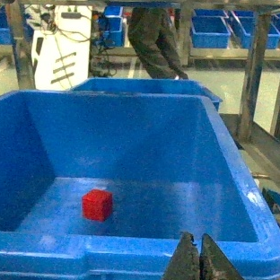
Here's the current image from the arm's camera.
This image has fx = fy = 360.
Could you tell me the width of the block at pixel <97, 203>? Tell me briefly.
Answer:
About 0.048 m across.
